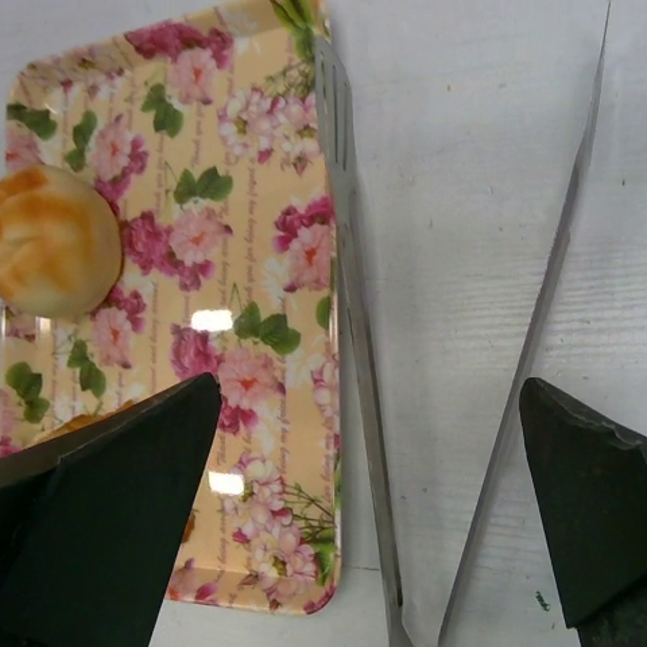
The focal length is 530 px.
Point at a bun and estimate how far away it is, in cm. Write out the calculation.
Pixel: (46, 235)
Opposite edges: (21, 312), (76, 178)
Apparent size = sqrt((76 - 21)^2 + (312 - 178)^2) = 145 px
Physical size ≈ 7.5 cm
Distance from the camera = focal length * physical size / apparent size = 530 * 7.5 / 145 = 27.4 cm
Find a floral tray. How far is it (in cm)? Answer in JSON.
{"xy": [183, 117], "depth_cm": 28.5}
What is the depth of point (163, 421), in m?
0.118
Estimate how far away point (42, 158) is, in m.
0.319
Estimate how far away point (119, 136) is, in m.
0.299
